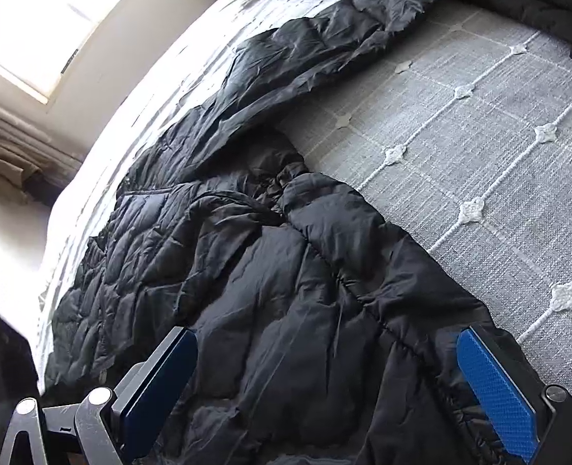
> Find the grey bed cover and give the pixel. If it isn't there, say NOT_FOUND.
[554, 197]
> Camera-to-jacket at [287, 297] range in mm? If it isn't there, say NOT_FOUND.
approx. 163 mm
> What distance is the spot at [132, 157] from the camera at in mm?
approx. 632 mm
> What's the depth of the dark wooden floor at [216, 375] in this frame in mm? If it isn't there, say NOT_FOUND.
NOT_FOUND
